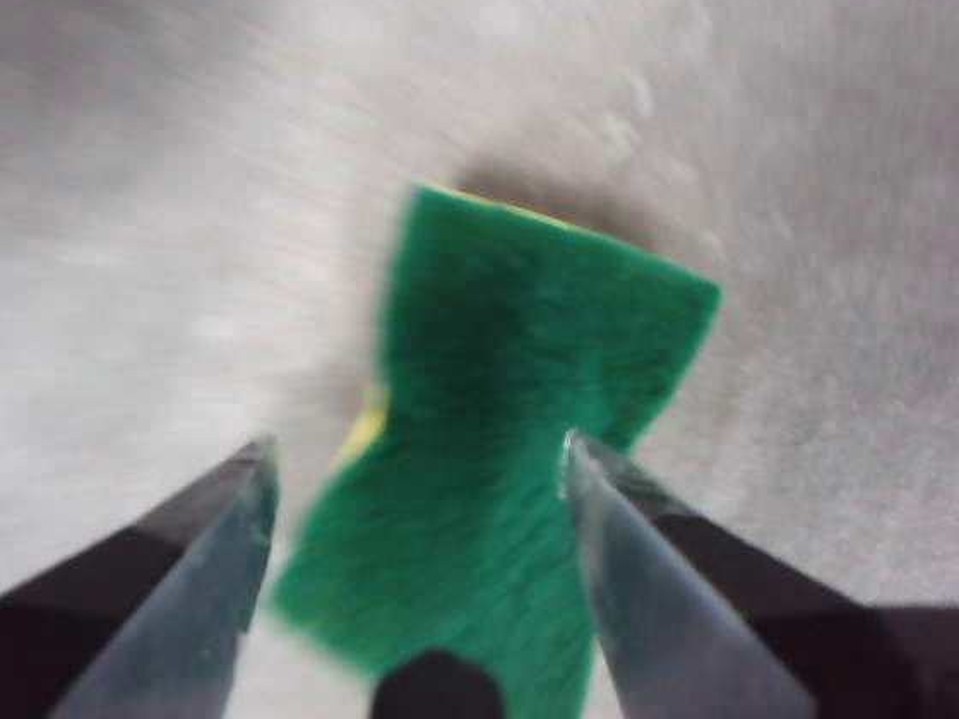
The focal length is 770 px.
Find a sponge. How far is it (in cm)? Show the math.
Location: (531, 326)
Edge pixels: (427, 649), (570, 226)
Size in pixels = √((570 − 427)² + (649 − 226)²) = 447 px
Physical size ≈ 9.3 cm
Distance = focal length × physical size / size in pixels = 770 × 9.3 / 447 = 16.0 cm
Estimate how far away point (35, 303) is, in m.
0.203
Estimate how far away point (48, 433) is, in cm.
20.1
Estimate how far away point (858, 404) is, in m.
0.187
